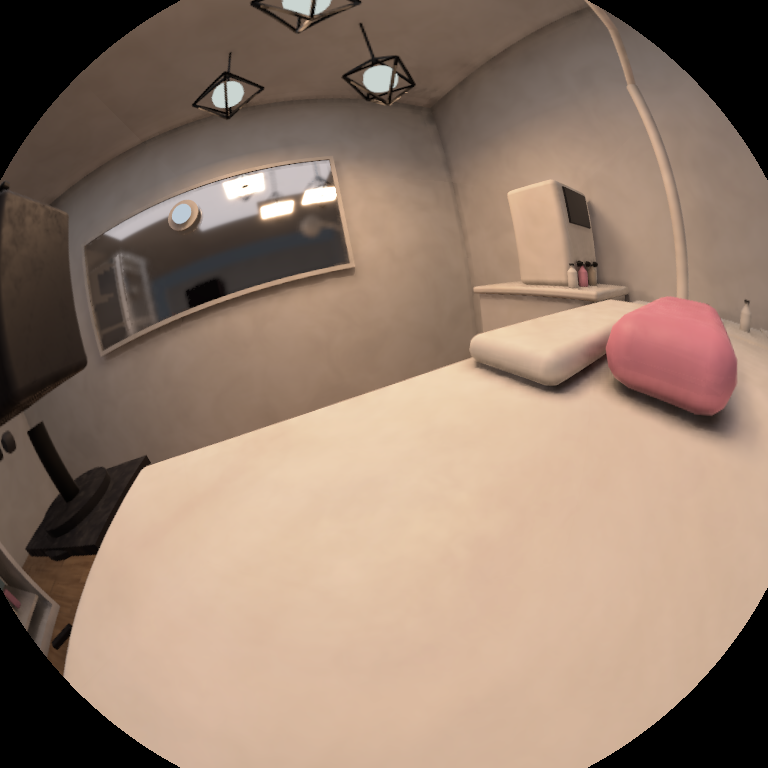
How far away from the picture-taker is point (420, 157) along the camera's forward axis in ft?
6.148

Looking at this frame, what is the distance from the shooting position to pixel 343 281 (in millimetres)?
2016

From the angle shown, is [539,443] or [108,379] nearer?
[539,443]

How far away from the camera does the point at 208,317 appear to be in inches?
65.90

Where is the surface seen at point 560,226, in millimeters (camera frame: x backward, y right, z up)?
(-978, 925, 826)

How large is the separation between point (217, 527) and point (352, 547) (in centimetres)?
15.4

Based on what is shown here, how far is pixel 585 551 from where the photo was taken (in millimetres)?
122

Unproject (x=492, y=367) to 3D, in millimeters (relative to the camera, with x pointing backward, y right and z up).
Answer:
(-471, 207, 32)

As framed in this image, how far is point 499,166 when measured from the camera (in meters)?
1.502

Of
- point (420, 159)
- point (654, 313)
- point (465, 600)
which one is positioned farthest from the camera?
point (420, 159)

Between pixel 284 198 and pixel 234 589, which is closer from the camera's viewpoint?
pixel 234 589

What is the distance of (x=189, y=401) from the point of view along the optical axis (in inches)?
69.70

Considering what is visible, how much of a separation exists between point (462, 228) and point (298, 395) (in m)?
2.271

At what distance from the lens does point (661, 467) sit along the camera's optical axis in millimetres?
147

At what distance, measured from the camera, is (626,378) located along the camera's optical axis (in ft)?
0.858

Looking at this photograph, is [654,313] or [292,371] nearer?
[654,313]

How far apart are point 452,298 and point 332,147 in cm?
185.9

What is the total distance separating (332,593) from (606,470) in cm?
26.4

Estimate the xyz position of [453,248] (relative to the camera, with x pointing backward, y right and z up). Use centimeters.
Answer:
(-229.5, 68.8, 134.2)

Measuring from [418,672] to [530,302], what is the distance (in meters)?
1.596

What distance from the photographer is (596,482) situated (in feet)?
0.569

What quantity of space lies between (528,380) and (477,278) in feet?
7.695

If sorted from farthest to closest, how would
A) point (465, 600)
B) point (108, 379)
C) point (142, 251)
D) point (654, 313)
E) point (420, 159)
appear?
point (420, 159)
point (108, 379)
point (142, 251)
point (654, 313)
point (465, 600)
